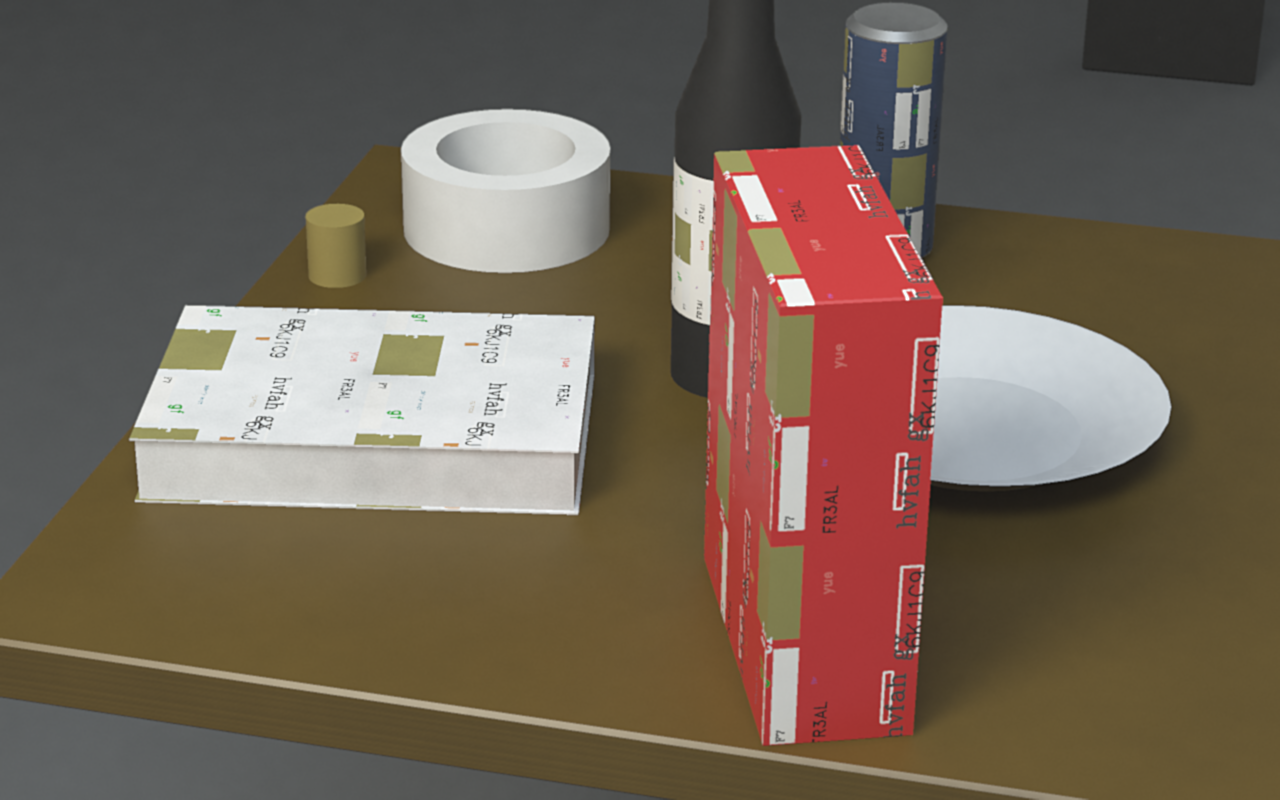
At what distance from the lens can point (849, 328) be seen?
3.284 feet

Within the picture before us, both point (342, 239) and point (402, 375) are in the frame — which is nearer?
point (402, 375)

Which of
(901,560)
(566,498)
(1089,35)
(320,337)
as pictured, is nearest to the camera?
(901,560)

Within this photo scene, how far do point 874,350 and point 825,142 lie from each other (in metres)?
2.475

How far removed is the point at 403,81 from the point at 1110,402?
94.80 inches

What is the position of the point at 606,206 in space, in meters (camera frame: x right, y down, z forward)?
(-0.018, -0.106, 1.499)

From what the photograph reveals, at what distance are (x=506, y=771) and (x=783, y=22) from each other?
111.33 inches

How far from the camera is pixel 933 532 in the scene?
1232 mm

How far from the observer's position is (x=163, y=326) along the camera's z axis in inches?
117.15

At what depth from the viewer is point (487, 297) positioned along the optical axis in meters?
1.442

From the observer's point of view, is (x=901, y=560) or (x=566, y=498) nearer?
(x=901, y=560)

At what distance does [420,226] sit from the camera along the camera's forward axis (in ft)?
4.859

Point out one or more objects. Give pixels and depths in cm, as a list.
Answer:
- cylinder [336, 245]: 143.9 cm
- can [897, 106]: 143.2 cm

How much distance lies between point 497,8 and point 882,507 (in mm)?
2921

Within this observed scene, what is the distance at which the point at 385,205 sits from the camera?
154.6 cm

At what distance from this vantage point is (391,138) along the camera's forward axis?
3.454m

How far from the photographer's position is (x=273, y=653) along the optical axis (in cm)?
113.8

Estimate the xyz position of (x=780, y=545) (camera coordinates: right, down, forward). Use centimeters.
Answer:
(5.3, 5.5, 104.0)
